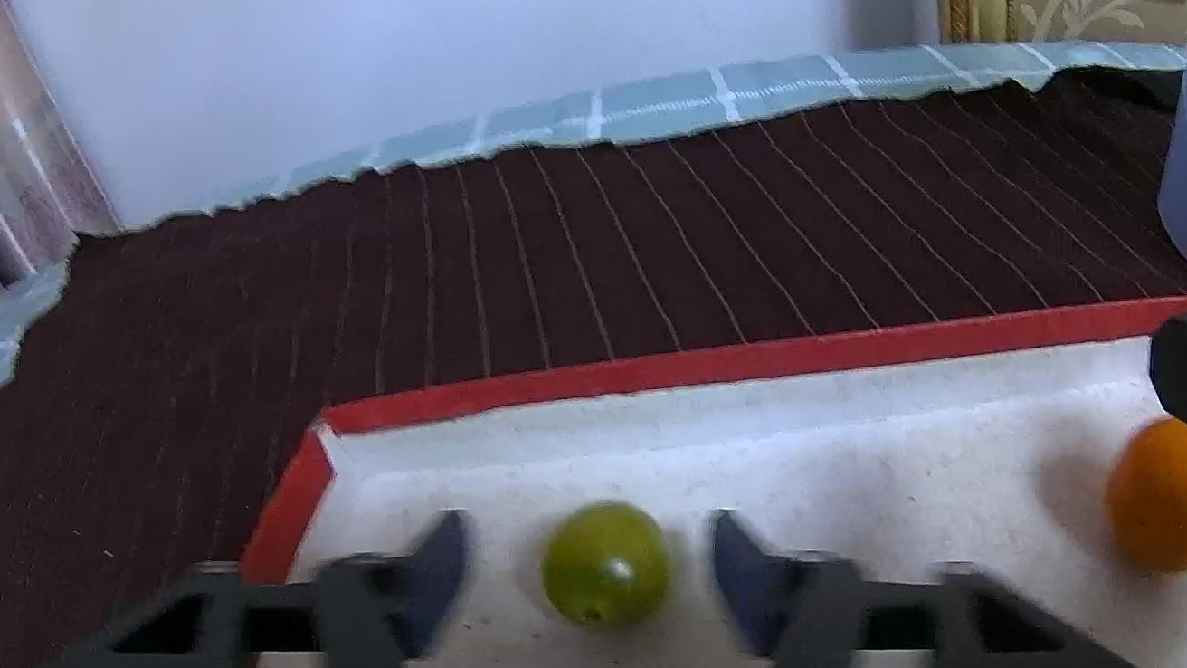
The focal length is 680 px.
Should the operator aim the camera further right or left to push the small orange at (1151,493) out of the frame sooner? left
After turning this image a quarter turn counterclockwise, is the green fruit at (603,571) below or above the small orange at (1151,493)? below
